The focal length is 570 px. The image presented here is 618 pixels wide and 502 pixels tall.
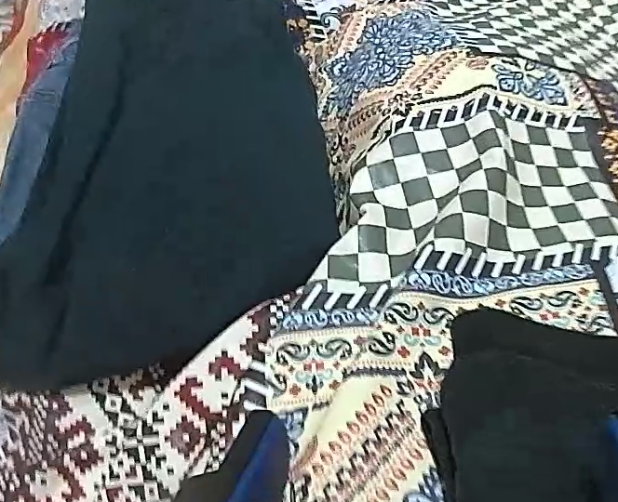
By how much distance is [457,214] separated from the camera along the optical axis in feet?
0.86

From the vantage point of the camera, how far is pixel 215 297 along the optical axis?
315mm

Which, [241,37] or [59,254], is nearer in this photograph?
[59,254]

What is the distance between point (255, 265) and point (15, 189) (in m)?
0.20

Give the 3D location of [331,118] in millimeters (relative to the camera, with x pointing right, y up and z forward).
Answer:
(15, 97, 415)

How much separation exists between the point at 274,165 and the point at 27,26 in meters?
0.41

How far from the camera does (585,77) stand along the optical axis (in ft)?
1.16

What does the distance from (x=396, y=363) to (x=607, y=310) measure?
9.9 centimetres

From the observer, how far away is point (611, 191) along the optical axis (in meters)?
0.29

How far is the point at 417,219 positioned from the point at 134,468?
19.4 centimetres

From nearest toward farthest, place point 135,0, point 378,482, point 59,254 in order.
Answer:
point 378,482, point 59,254, point 135,0

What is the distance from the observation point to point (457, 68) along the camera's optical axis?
331mm

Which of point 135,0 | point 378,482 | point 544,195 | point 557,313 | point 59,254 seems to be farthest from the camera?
point 135,0

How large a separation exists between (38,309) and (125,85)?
7.05 inches

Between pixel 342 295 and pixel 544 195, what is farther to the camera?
pixel 544 195

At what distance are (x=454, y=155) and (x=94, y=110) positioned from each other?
0.853 ft

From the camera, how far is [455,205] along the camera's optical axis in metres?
0.27

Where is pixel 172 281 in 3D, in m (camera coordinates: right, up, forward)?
(-0.080, -0.017, 0.327)

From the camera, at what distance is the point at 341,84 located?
1.425 feet

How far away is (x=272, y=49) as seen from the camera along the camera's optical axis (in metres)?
0.45

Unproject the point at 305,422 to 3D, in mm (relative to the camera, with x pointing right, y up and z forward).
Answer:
(-3, -68, 222)

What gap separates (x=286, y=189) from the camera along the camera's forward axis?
34.8 centimetres

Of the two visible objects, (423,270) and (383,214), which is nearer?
(423,270)
